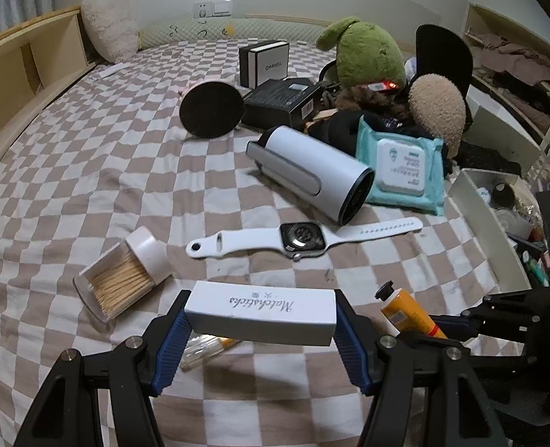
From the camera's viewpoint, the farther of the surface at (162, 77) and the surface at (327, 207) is the surface at (162, 77).
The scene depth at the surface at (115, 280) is 165 millimeters.
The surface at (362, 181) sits 247 millimeters from the camera.
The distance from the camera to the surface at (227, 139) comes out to 343 millimeters.
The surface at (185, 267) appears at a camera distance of 205 millimeters.
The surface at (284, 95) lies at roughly 333 millimeters from the camera.
